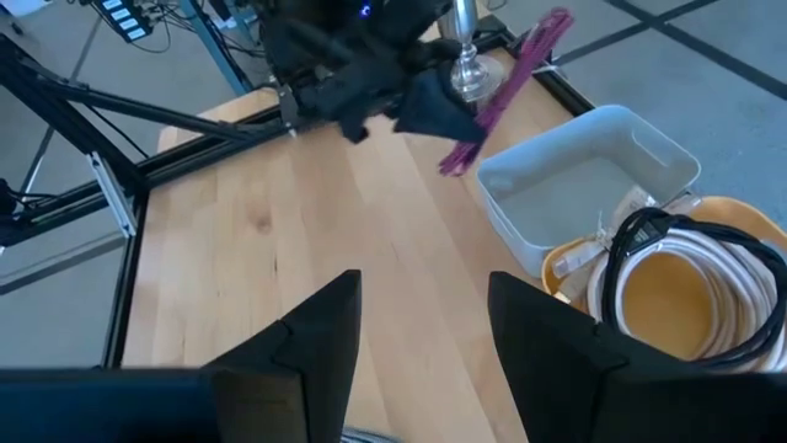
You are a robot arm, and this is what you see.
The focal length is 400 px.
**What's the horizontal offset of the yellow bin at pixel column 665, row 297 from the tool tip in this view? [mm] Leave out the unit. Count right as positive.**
261

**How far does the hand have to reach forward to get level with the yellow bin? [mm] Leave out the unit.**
246

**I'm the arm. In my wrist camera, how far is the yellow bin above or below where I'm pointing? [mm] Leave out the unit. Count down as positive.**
154

